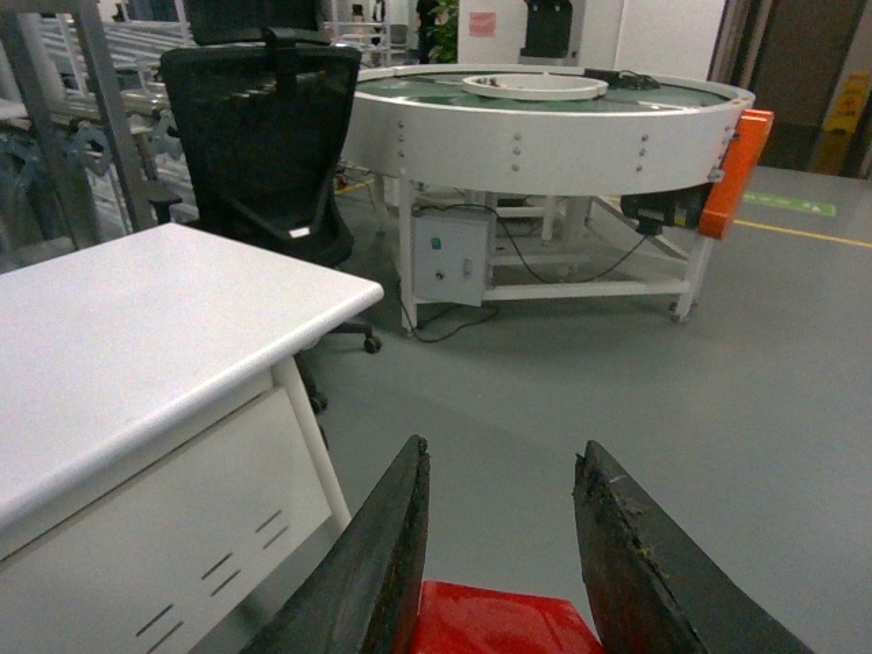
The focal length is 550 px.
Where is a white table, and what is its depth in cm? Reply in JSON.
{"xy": [151, 342], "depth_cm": 62.7}
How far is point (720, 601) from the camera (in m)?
0.063
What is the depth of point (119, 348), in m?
0.618
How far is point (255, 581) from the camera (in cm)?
82.0
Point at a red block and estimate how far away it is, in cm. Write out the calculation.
Pixel: (497, 620)
Endpoints: (417, 617), (581, 617)
Apparent span = 581 - 417 = 164 px
Physical span ≈ 2.8 cm
Distance from the camera = focal length · physical span / apparent span = 550 · 2.8 / 164 = 9.4 cm
